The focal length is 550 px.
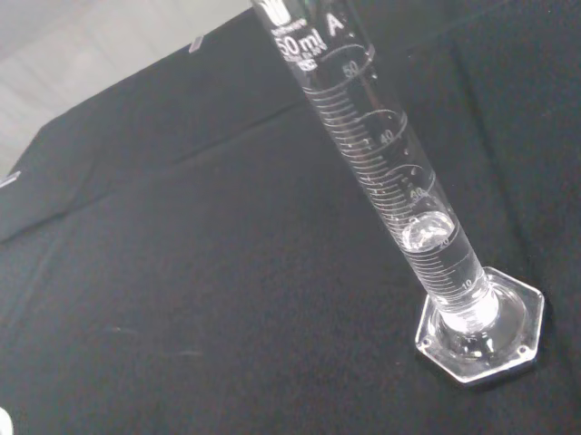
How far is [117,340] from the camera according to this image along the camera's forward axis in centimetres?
42.3

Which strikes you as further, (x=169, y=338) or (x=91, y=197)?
(x=91, y=197)

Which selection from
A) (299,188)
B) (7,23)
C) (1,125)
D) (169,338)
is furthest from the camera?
(1,125)

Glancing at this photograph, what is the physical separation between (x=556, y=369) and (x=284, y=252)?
196 millimetres

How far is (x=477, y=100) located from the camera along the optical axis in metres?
0.40

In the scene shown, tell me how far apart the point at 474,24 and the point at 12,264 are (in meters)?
0.54

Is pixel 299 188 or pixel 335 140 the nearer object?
pixel 335 140

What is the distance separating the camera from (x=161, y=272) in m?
0.46

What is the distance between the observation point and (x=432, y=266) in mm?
233

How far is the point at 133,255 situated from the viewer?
500 mm

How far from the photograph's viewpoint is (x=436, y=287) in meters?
0.24

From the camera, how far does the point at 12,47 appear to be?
5.788 ft

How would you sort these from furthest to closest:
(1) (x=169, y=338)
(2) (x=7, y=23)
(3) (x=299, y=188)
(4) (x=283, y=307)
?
(2) (x=7, y=23) > (3) (x=299, y=188) > (1) (x=169, y=338) > (4) (x=283, y=307)

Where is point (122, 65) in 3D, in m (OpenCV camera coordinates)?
(-0.558, -0.501, 1.826)

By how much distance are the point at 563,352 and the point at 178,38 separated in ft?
5.59

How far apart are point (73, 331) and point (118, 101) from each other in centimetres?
46.9

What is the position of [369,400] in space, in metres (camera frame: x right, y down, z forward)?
(0.038, 0.091, 0.277)

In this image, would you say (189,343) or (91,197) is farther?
(91,197)

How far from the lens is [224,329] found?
36.9 centimetres

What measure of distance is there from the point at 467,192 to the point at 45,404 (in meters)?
0.34

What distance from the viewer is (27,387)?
44.1 cm

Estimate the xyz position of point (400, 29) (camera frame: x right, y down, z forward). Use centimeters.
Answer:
(10.4, -18.3, 53.8)

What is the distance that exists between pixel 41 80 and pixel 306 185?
170.8 cm
